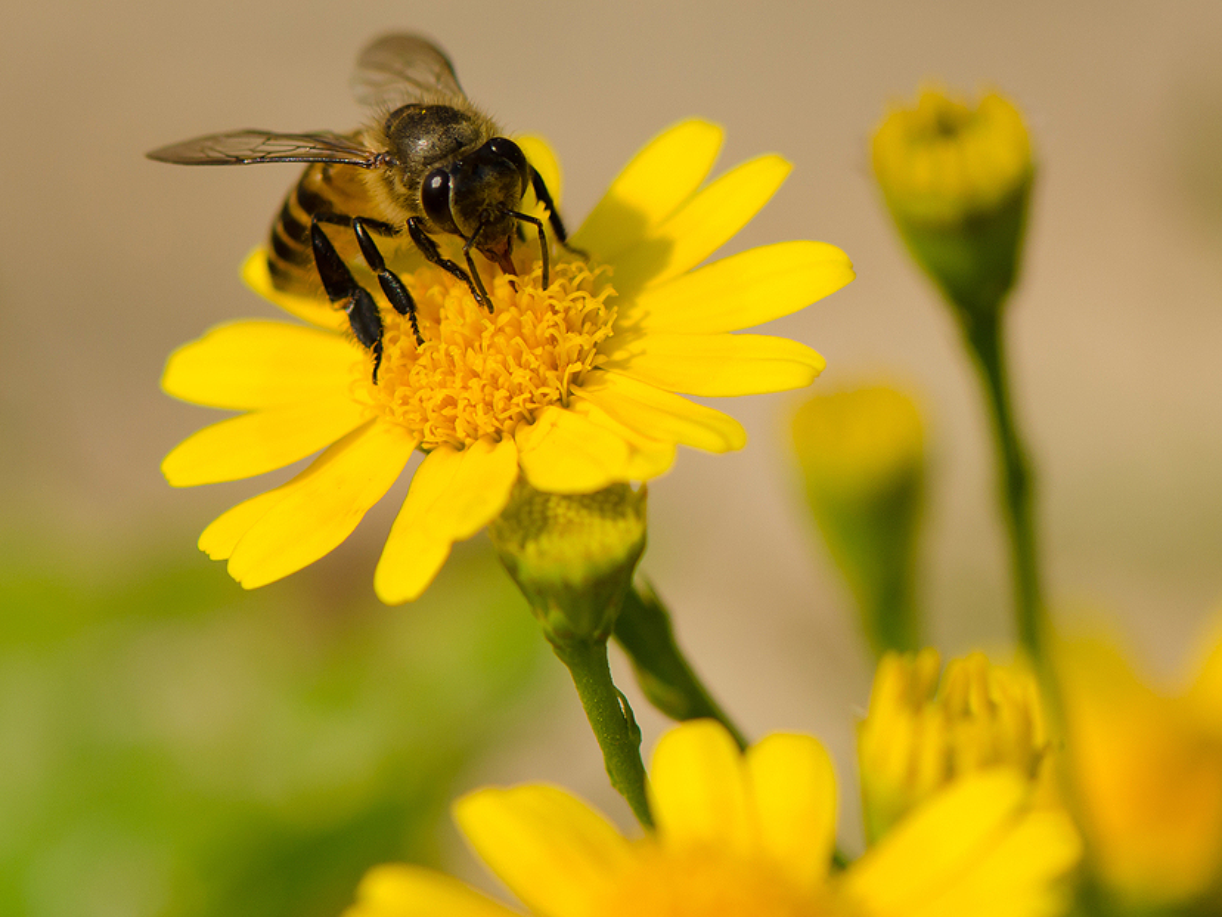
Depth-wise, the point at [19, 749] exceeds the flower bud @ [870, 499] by 1 inch.
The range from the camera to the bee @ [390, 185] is 3 inches.
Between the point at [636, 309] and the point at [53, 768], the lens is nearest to the point at [636, 309].
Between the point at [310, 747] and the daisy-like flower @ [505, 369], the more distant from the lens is the point at [310, 747].
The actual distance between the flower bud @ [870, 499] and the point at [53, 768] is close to 2 inches.
